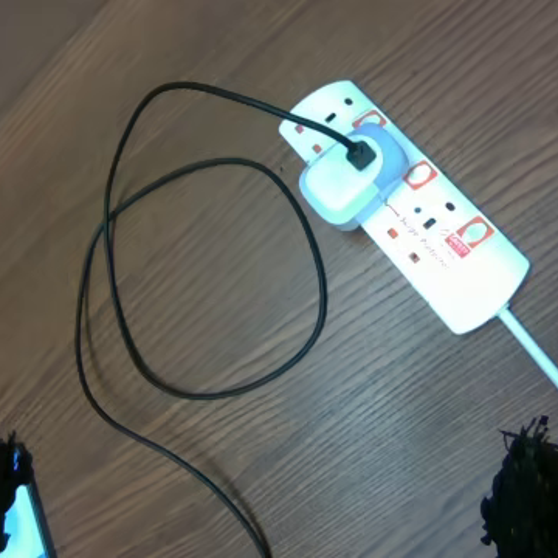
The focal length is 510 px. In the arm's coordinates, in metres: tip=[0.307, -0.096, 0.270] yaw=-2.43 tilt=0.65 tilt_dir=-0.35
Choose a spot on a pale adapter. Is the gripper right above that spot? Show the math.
Pale adapter: at (343, 179)
Going straight down, the gripper lands at: (400, 374)
Gap right in the picture ≈ -0.029 m
Gap up in the picture ≈ 0.130 m
Picture right, in the arm's axes = (cos(yaw), sin(yaw)) = (cos(-2.43), sin(-2.43)) = (-0.757, -0.653)
Picture up, in the arm's axes = (-sin(yaw), cos(yaw)) = (0.653, -0.757)
Move = gap right · picture right + gap up · picture up = -0.029 · (-0.757, -0.653) + 0.130 · (0.653, -0.757) = (0.107, -0.079) m
New position = tip + move = (0.307, -0.096) + (0.107, -0.079) = (0.414, -0.175) m
Distance to move = √(0.107² + (-0.079)²) = 0.133 m
Lined up (within 0.02 m)? 0.133 ≥ 0.02, so no
